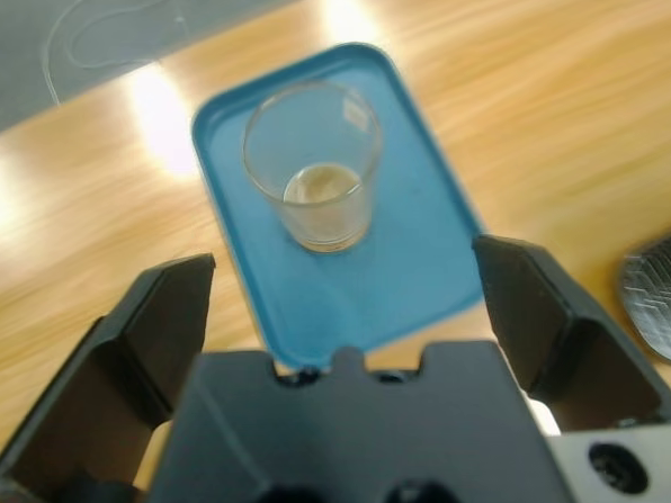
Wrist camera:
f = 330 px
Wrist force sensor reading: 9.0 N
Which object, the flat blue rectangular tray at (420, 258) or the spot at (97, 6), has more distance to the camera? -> the spot at (97, 6)
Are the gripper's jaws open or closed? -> The gripper is open, with a wide gap between its jaws.
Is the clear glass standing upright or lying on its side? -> Standing upright
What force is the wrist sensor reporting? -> 9.0 N
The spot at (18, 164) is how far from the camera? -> 295 millimeters
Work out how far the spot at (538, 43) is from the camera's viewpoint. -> 279 millimeters
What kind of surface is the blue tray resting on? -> It is resting on a light wooden tabletop with a visible grain.
